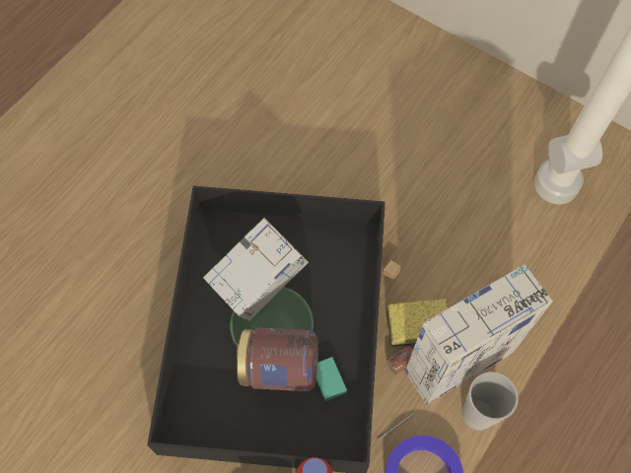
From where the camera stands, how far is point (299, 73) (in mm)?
1436

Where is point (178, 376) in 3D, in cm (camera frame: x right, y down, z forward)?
(-20.3, 20.9, 119.7)

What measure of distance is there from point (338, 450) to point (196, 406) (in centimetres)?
21.7

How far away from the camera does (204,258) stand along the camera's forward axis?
1.279 metres

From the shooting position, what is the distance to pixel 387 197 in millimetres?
1330

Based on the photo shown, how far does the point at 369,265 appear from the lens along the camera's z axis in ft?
4.183

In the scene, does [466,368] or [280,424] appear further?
[280,424]

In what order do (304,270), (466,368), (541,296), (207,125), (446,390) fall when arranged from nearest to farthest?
1. (541,296)
2. (466,368)
3. (446,390)
4. (304,270)
5. (207,125)

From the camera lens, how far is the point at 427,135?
1382 mm

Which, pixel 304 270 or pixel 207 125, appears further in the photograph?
pixel 207 125

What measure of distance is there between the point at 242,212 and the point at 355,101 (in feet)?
0.958

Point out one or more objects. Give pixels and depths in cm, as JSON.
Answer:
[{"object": "block", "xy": [329, 379], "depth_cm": 117.8}, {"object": "box", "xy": [475, 333], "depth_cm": 99.5}]

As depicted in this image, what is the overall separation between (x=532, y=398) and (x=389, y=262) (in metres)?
0.902

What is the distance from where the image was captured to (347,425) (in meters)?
1.168

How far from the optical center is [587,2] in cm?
123.1

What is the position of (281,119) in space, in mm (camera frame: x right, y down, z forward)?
(-59, -203, 1394)

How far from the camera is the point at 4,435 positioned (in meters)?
1.162

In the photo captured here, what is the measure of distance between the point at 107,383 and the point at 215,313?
189 mm
